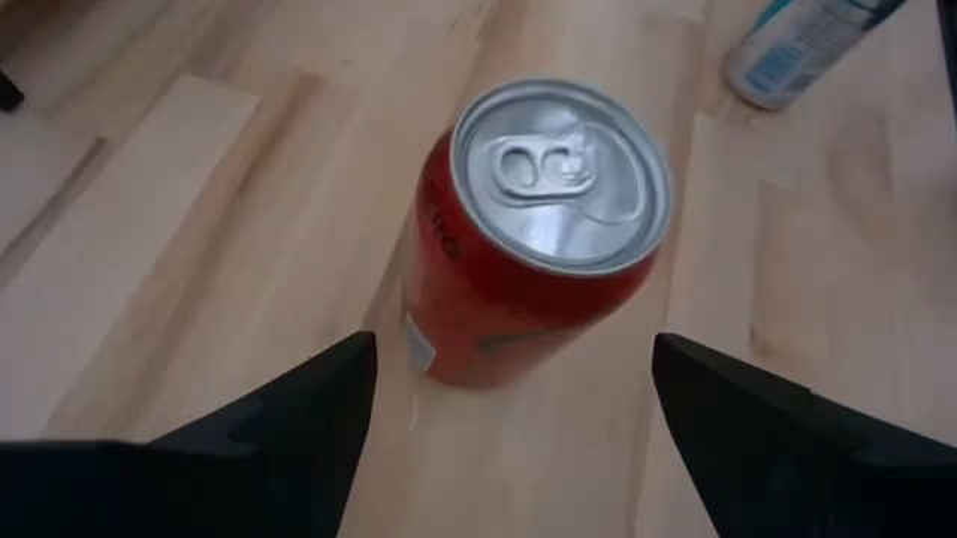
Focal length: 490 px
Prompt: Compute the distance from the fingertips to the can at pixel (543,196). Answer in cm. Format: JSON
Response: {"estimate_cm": 3.7}

